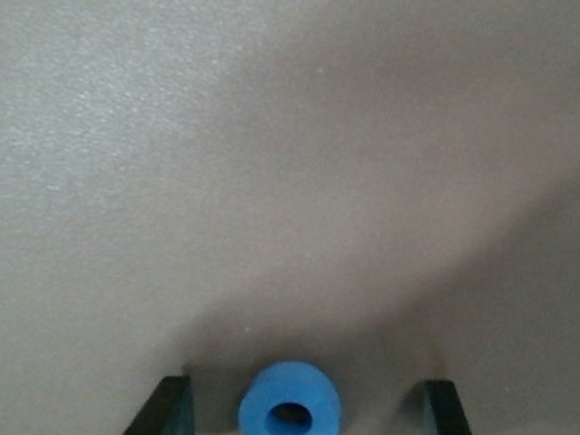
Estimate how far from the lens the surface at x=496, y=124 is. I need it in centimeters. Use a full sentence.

The z-distance from the camera to the surface at x=496, y=124 is 13.6 centimeters.

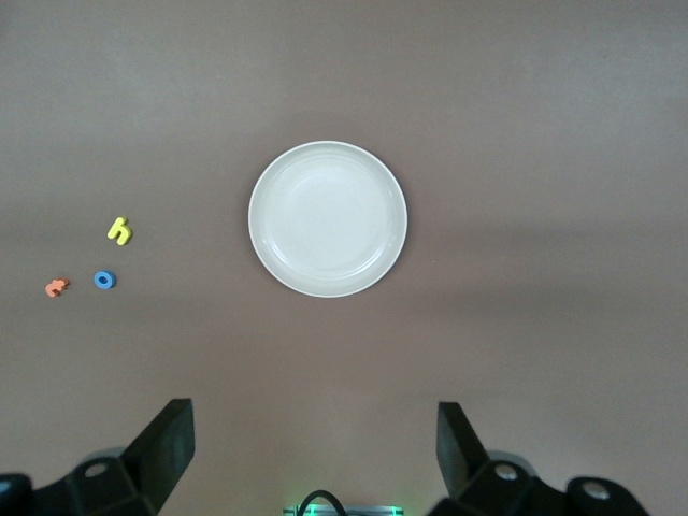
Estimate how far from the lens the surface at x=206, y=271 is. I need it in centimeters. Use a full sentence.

The z-distance from the camera to the surface at x=206, y=271 is 56.6 centimeters.

